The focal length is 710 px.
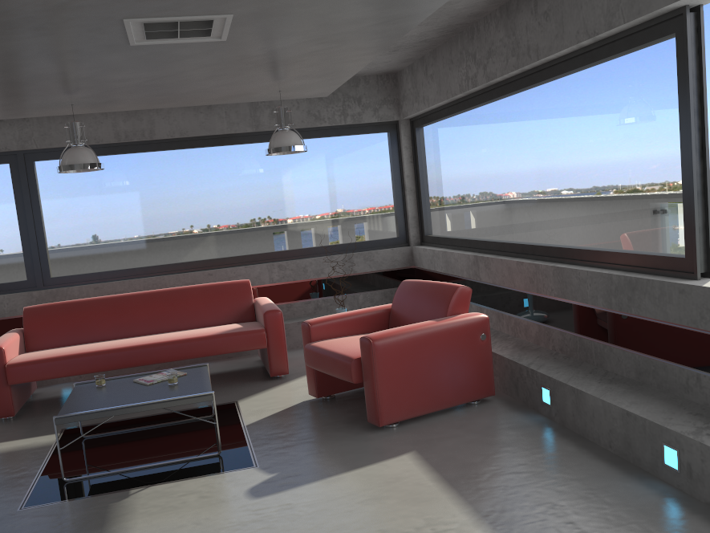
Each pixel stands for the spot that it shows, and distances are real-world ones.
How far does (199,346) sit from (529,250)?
300 cm

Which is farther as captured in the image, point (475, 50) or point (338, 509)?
point (475, 50)

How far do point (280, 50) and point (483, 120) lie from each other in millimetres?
2529

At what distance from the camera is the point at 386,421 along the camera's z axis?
4.88 m

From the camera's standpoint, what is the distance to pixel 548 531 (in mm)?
3284

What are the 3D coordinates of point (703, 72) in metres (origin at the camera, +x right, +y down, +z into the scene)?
(1.90, -1.06, 3.94)

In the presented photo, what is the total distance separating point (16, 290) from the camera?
7.59 metres

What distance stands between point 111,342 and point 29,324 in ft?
3.01

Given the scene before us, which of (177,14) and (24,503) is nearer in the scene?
(177,14)

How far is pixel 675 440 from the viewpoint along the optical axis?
359 centimetres

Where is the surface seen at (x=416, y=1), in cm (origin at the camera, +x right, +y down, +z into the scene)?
(34, -144, 392)

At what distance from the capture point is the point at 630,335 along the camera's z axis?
14.8ft

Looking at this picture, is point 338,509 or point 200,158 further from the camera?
point 200,158

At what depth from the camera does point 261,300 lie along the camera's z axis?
7195 mm

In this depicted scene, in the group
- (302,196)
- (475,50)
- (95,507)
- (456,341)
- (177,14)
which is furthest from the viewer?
(302,196)

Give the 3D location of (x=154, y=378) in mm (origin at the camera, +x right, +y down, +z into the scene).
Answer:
(-1494, 834, 5256)

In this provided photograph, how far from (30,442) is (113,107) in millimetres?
3007

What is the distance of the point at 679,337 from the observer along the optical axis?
13.3 feet

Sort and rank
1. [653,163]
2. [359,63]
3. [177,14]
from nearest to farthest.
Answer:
[177,14] → [653,163] → [359,63]

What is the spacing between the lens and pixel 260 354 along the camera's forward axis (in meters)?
7.33

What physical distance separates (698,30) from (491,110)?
262 centimetres

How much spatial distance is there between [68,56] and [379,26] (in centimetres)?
190

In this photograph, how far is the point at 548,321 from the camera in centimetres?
551
